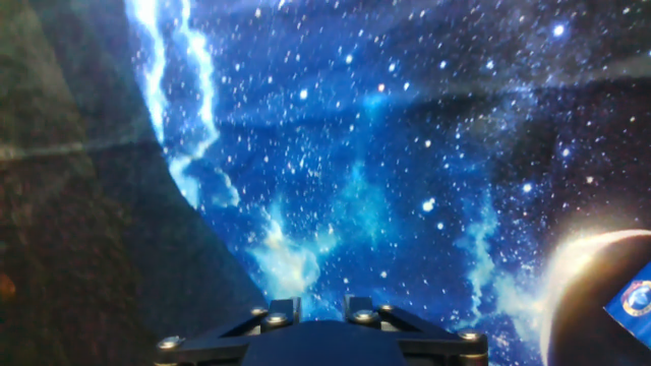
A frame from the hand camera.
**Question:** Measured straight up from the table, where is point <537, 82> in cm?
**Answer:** approx. 0.0 centimeters

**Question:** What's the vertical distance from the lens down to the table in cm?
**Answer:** approx. 31.3 centimeters

